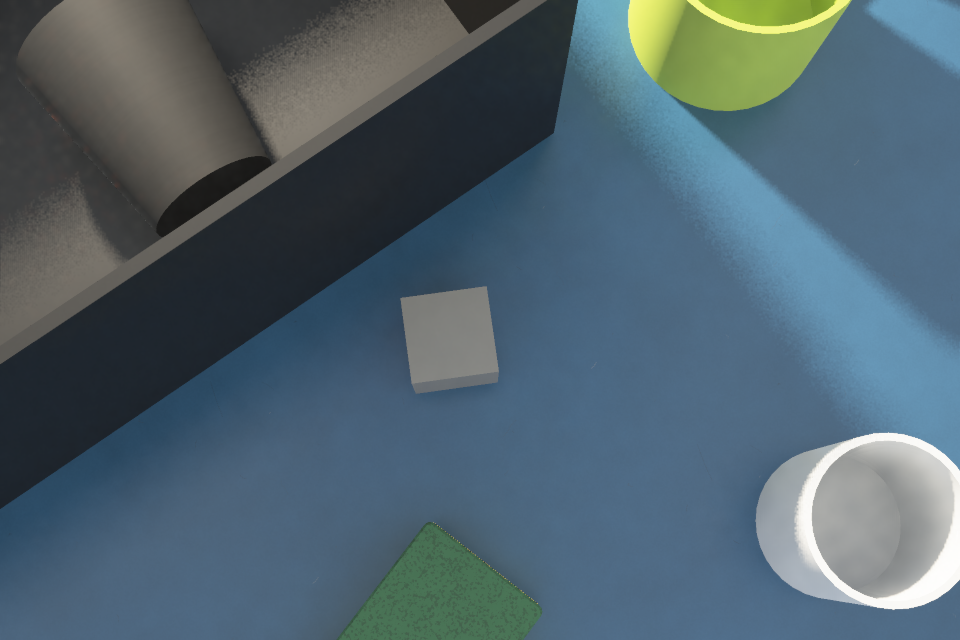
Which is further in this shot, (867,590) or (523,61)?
(867,590)

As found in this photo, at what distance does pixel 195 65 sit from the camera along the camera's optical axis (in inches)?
21.19

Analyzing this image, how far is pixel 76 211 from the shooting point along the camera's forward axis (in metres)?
0.595

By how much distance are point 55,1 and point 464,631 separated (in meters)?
0.355

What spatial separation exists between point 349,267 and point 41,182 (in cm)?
15.2

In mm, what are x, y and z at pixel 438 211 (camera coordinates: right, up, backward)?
(-20, 51, -598)

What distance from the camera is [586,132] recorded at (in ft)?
1.984

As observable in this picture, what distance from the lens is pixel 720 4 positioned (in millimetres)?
612

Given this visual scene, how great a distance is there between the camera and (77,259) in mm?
591

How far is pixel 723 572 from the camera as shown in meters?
0.570

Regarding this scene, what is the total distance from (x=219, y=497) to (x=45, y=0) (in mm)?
254

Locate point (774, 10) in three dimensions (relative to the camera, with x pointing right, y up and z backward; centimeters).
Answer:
(14.1, 14.9, -61.1)

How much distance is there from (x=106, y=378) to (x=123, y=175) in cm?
9.1

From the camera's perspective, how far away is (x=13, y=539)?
0.572 metres

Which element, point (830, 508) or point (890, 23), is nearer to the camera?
point (830, 508)

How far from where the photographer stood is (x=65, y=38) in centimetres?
52.6

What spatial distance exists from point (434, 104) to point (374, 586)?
0.227 metres

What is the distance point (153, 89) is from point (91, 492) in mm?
185

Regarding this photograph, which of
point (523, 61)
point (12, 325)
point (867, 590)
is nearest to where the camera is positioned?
point (523, 61)

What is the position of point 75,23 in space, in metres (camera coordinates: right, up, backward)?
(-0.167, 0.122, -0.525)

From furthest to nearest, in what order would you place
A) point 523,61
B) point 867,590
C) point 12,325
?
point 12,325, point 867,590, point 523,61

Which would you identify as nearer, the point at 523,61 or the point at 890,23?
the point at 523,61

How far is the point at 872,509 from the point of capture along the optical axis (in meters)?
0.570
